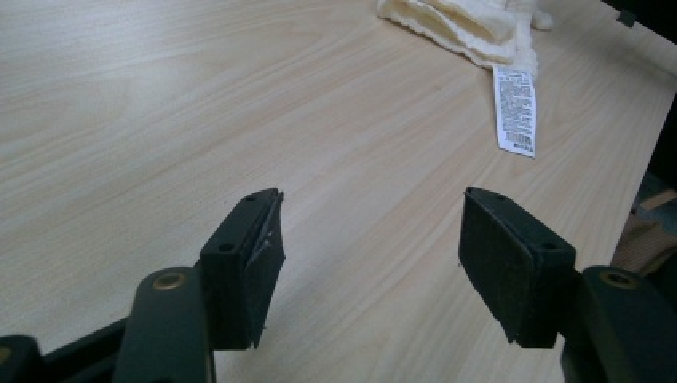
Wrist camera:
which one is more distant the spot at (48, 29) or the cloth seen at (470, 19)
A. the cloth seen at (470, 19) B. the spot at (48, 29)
A
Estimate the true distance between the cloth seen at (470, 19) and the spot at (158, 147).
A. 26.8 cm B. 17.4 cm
A
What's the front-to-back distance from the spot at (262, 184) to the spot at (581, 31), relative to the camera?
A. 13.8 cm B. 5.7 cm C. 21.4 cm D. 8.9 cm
C
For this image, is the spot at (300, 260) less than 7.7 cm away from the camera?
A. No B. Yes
A
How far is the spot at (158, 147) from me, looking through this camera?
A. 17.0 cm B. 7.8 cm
A
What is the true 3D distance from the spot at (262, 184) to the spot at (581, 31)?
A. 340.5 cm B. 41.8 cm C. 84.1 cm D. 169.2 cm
B
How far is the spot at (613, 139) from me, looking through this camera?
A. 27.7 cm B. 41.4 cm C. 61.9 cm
A
